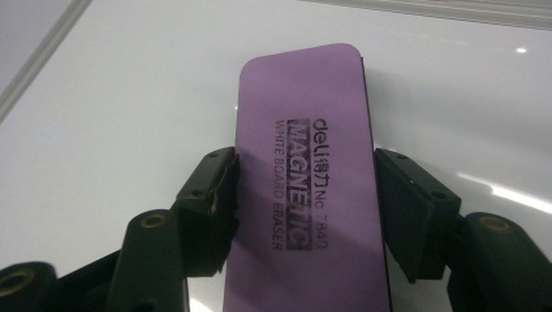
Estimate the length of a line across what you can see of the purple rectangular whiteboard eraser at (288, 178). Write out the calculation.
Real size ≈ 4.1 cm
Edge pixels: (240, 178), (374, 178)
Size in pixels = 374 - 240 = 134 px
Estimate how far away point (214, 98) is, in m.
0.15
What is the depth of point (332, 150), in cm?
8.6
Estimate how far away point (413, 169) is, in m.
0.08
